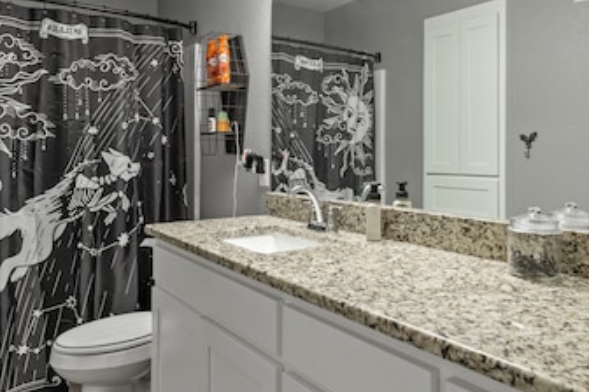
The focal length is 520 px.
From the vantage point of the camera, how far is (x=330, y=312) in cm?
104

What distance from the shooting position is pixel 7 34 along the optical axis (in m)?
2.43

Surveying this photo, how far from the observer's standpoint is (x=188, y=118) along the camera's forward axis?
2998 mm

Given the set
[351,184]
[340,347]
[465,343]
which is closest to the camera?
[465,343]

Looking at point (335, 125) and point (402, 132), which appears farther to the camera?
point (335, 125)

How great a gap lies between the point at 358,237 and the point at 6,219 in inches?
66.9

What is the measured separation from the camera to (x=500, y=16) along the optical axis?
1.32 meters

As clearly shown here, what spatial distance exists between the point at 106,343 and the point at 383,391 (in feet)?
5.21

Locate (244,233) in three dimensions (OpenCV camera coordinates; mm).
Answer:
(-181, 136, 1949)

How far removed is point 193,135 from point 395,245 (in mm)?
1730

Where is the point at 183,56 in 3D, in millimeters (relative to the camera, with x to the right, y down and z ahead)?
(-611, -778, 2865)

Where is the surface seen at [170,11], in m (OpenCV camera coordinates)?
(-0.76, -1.15, 3.19)

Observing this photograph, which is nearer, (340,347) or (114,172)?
(340,347)

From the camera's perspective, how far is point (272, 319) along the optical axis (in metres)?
1.22

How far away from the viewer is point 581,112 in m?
1.16

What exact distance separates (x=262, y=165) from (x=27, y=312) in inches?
51.9

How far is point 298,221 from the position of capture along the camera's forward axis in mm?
2177

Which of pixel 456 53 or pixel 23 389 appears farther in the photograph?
pixel 23 389

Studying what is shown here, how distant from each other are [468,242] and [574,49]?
566 mm

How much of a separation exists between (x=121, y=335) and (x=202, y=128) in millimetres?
1082

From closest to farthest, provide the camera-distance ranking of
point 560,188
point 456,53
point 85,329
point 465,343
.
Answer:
1. point 465,343
2. point 560,188
3. point 456,53
4. point 85,329

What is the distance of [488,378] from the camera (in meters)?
0.73

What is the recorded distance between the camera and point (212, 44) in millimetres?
2516
